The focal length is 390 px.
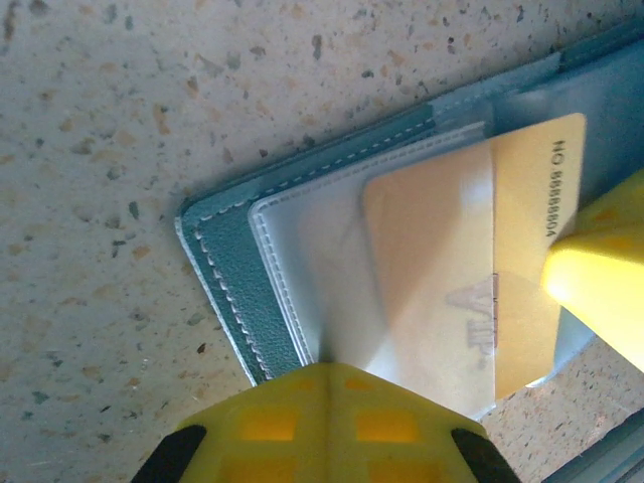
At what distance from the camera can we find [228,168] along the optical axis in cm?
7.4

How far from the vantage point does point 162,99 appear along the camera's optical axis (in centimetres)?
6.5

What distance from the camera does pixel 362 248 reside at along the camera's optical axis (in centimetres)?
8.7

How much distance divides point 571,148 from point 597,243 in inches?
0.96

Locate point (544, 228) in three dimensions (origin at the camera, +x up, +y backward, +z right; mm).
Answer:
(3, -99, 57)

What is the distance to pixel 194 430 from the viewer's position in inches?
2.50

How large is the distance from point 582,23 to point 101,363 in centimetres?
14.7

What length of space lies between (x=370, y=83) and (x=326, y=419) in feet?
0.220

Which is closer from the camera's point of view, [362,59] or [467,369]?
[362,59]

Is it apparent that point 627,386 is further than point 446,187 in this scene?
Yes

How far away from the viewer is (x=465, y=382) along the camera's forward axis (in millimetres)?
115

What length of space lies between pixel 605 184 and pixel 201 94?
115mm

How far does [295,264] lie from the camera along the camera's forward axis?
81 millimetres

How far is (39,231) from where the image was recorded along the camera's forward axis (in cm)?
6.2

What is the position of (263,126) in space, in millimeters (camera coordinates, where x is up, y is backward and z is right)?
(22, -75, -11)

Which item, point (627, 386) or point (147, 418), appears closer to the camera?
point (147, 418)

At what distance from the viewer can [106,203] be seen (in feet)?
0.215

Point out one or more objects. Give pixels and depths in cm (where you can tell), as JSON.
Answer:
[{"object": "yellow card", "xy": [528, 253], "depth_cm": 10.2}, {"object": "card holder", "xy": [226, 253], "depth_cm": 7.6}, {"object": "clear pocket", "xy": [322, 262]}]
